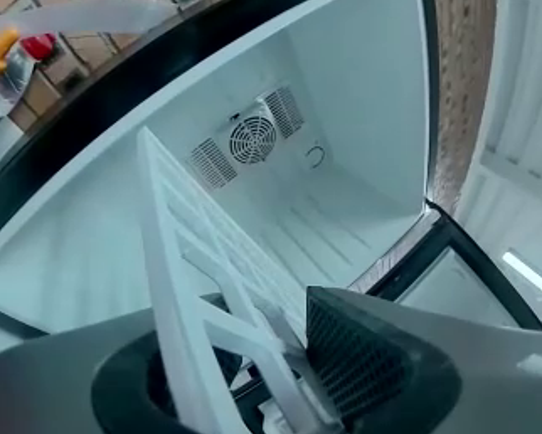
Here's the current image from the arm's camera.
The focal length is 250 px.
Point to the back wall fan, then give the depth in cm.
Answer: 253,137, 39 centimeters
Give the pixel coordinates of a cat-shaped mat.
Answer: I don't see a cat-shaped mat.
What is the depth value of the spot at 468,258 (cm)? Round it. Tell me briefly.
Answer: Maybe 35 centimeters.
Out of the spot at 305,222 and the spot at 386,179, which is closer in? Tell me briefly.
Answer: It's the spot at 386,179.
